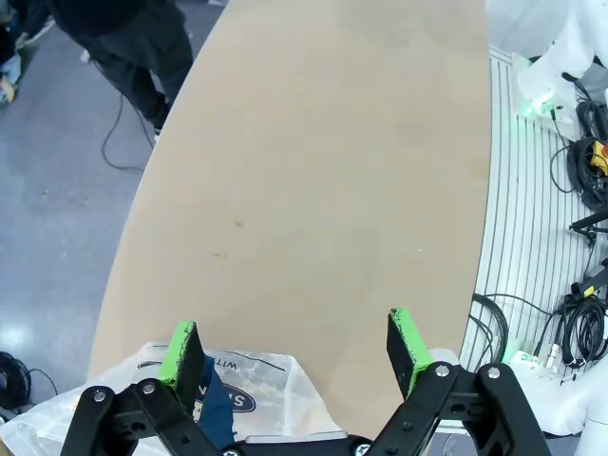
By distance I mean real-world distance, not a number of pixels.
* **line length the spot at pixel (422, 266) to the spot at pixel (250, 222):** 29 cm
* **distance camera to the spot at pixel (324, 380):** 50 cm
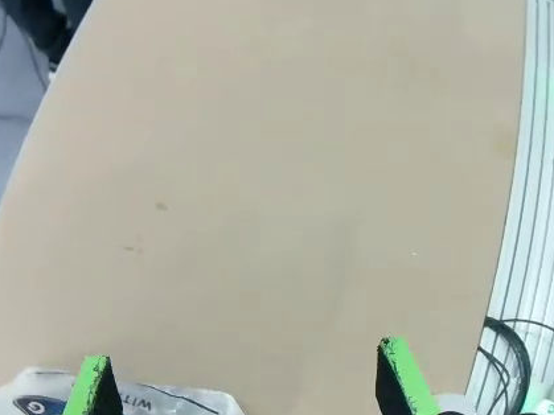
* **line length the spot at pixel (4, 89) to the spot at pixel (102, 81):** 104 cm
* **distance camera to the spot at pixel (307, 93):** 57 cm
